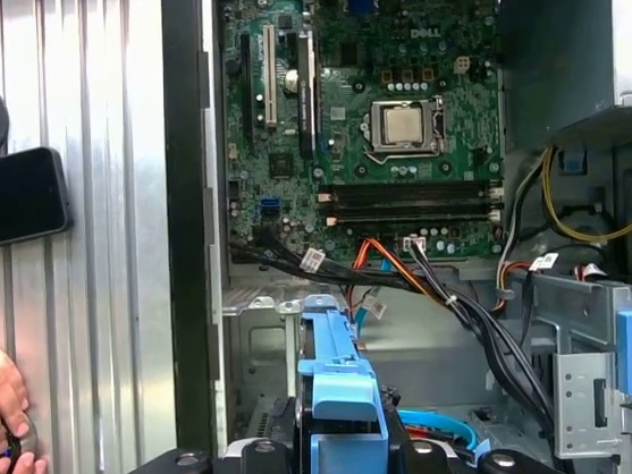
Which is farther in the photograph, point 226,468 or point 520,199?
point 520,199

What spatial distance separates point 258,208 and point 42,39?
261 millimetres

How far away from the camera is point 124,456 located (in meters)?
0.413

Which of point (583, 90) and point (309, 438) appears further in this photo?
point (583, 90)

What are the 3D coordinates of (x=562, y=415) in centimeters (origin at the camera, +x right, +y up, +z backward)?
(14.2, -10.3, -25.7)

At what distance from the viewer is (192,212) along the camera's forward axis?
0.243 m

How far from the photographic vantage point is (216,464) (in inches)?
4.22

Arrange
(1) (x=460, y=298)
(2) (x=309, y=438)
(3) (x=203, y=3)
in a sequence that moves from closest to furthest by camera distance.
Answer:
(2) (x=309, y=438)
(3) (x=203, y=3)
(1) (x=460, y=298)

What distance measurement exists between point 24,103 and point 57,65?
0.048 metres

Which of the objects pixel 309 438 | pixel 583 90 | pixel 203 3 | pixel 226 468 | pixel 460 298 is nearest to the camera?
pixel 226 468

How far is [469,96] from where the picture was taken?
0.402 meters

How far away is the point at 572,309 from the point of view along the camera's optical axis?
0.299 meters

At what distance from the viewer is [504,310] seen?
37.2 cm

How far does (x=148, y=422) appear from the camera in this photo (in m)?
0.414

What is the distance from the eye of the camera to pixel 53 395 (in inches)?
16.25

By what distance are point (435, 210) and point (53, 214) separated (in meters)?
0.342

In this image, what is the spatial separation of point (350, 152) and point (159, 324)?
236 millimetres

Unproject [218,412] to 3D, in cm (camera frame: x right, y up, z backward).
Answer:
(-5.5, -9.8, -24.9)

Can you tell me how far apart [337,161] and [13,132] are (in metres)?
0.305

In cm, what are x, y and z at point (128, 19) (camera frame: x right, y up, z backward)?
(-17.5, 20.3, -41.4)

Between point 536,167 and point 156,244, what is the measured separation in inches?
13.70

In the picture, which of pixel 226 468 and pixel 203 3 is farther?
pixel 203 3

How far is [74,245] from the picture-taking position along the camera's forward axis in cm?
41.3
